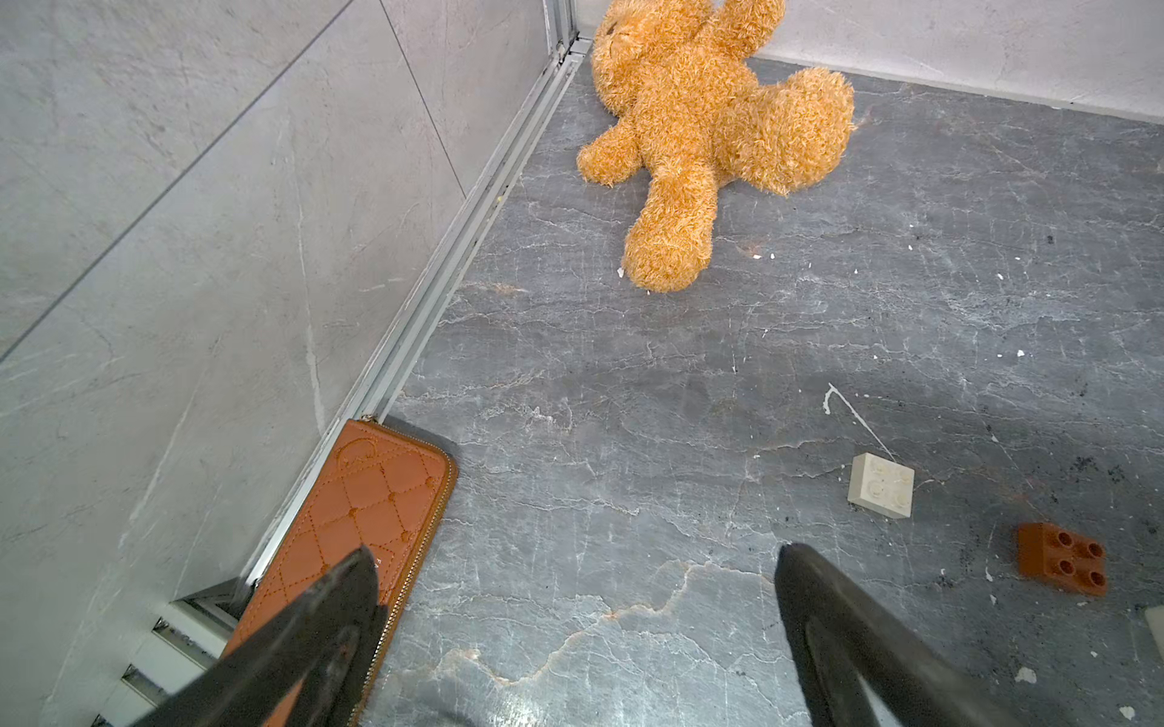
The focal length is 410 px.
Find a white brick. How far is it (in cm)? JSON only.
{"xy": [880, 484], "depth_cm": 28.2}
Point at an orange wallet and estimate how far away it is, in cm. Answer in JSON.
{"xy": [351, 521], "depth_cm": 29.3}
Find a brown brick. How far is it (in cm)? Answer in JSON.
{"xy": [1063, 560], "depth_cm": 25.3}
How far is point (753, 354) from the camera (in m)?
0.348
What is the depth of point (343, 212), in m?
0.350
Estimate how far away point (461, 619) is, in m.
0.291
